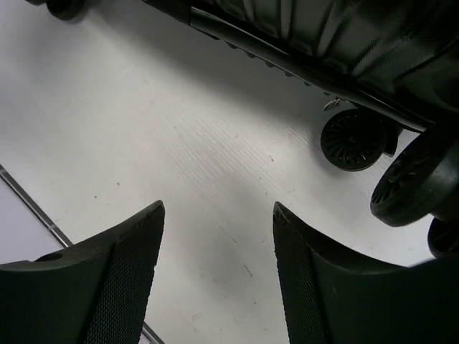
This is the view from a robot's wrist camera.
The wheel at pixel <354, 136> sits 6.6 inches from the gripper's fingertips.
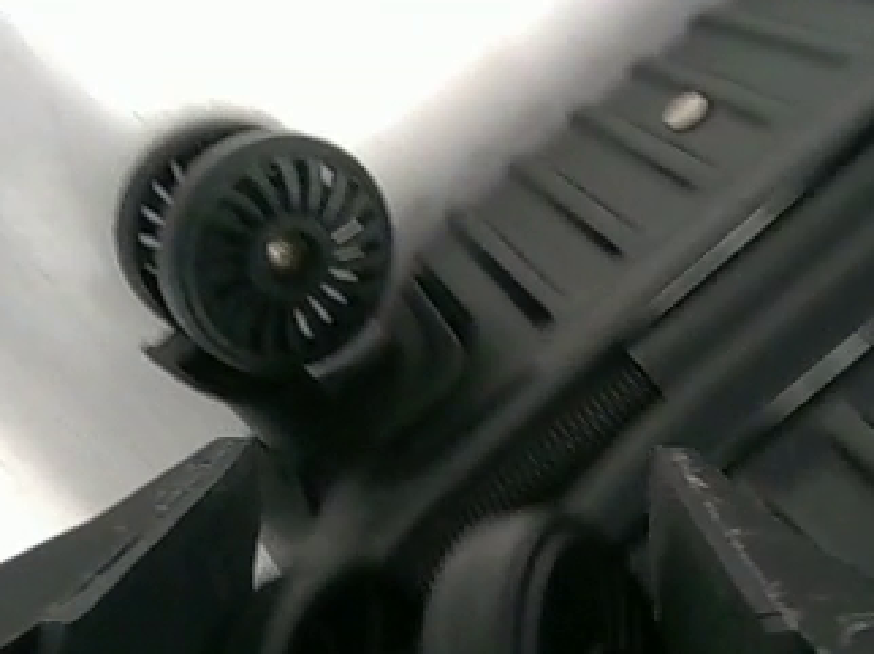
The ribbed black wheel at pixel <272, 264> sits 3.6 inches from the gripper's fingertips.
